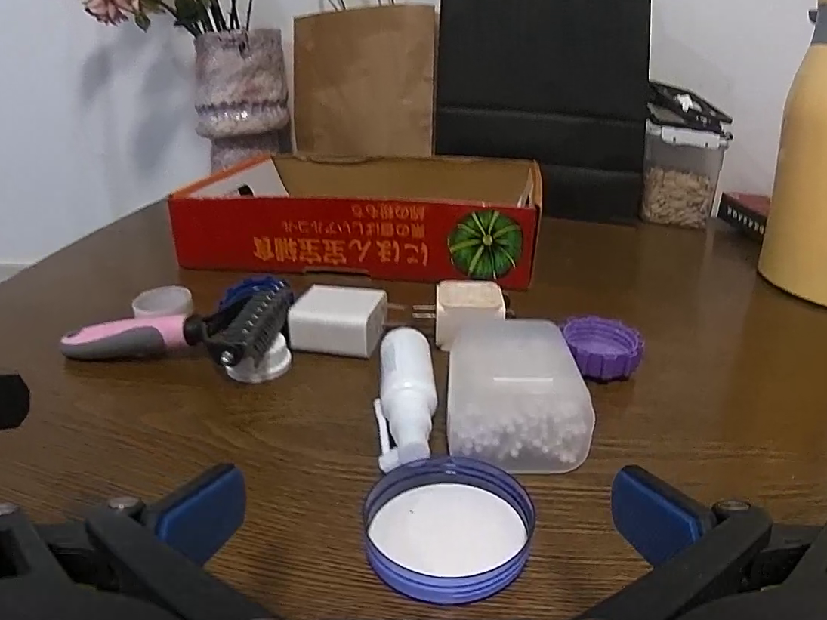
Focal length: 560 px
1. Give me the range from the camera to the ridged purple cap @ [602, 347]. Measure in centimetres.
Its depth is about 32.4 cm.
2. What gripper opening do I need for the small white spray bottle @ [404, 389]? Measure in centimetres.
I'd put it at 3.1 cm.
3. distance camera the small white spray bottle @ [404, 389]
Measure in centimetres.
I'd say 27.1 cm.
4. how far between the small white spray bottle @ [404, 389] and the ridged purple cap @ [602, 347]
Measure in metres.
The distance is about 0.127 m.
